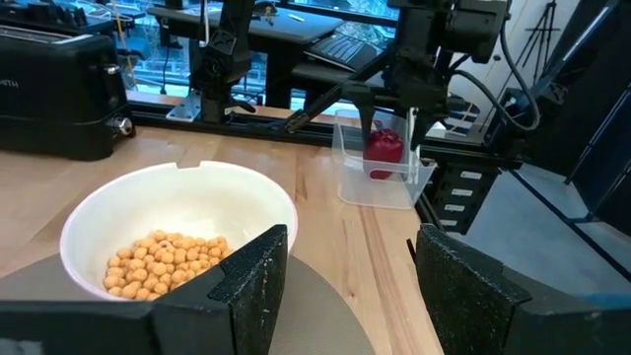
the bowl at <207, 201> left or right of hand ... Left
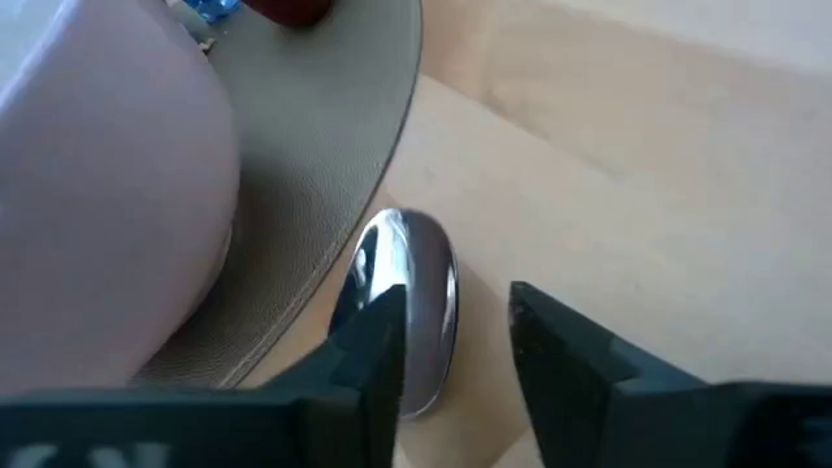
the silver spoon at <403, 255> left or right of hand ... Left
